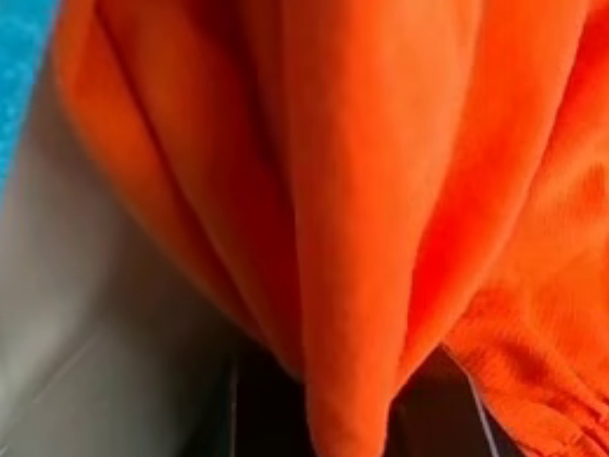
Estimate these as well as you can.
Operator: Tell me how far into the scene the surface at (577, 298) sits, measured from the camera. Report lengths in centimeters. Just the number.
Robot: 10.2
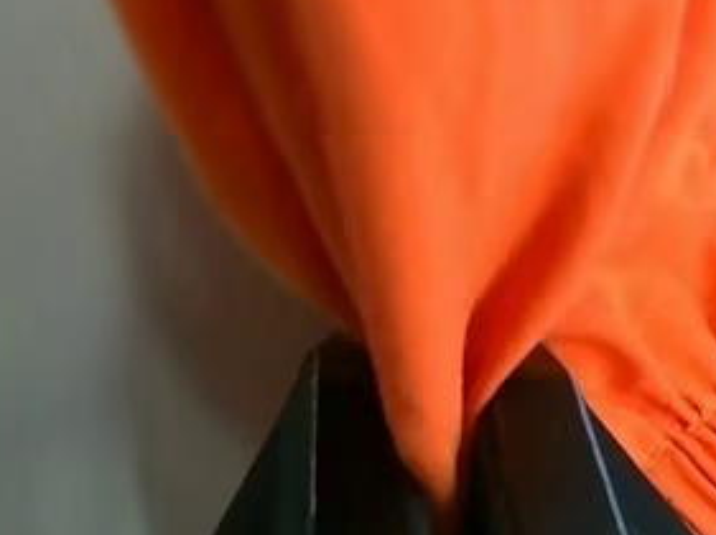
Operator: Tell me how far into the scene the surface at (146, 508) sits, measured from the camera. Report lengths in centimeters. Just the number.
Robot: 9.8
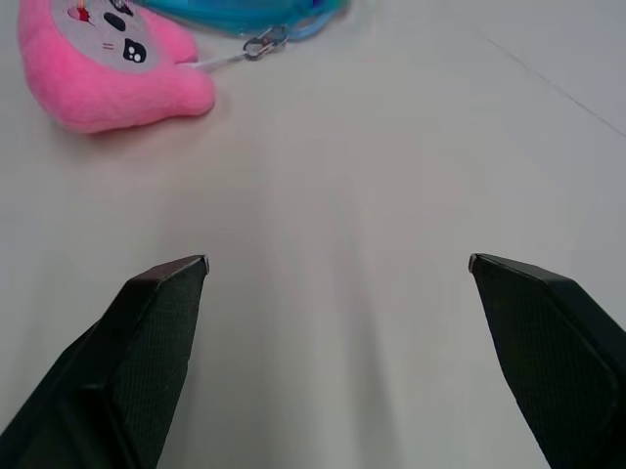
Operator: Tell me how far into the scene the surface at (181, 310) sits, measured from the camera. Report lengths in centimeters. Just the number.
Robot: 8.3
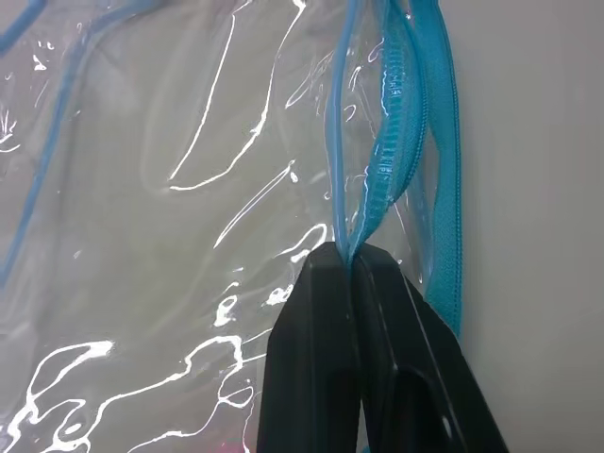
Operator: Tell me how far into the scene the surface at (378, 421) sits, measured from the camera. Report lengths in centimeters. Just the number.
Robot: 6.2
